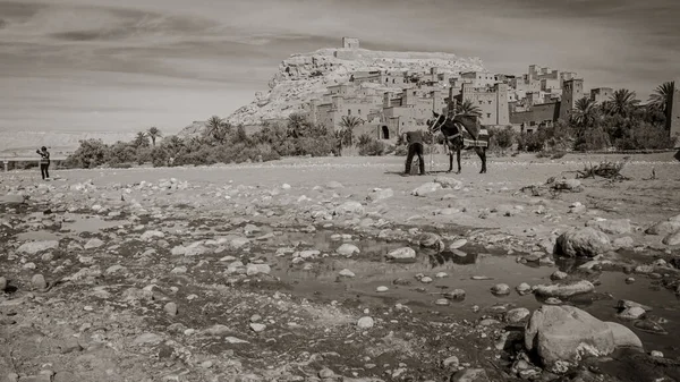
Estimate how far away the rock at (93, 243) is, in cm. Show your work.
Edge pixels: (83, 245), (104, 243)
Physical size ≈ 29.6 cm
Apparent size = √((104 - 83)² + (245 - 243)²) = 21 px
Focal length ≈ 530 px
Distance from the camera = focal length · physical size / apparent size = 530 · 29.6 / 21 = 747.0 cm
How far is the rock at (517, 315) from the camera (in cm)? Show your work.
Edge pixels: (504, 317), (530, 314)
Physical size ≈ 20.4 cm
Apparent size = √((530 - 504)² + (317 - 314)²) = 26 px
Distance from the camera = focal length · physical size / apparent size = 530 · 20.4 / 26 = 415.8 cm
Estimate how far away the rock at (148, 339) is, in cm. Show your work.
Edge pixels: (133, 340), (162, 339)
Physical size ≈ 21.1 cm
Apparent size = √((162 - 133)² + (340 - 339)²) = 29 px
Distance from the camera = focal length · physical size / apparent size = 530 · 21.1 / 29 = 385.6 cm
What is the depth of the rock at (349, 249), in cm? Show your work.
Edge pixels: (335, 250), (360, 250)
Physical size ≈ 31.7 cm
Apparent size = 360 - 335 = 25 px
Distance from the camera = focal length · physical size / apparent size = 530 · 31.7 / 25 = 672.0 cm
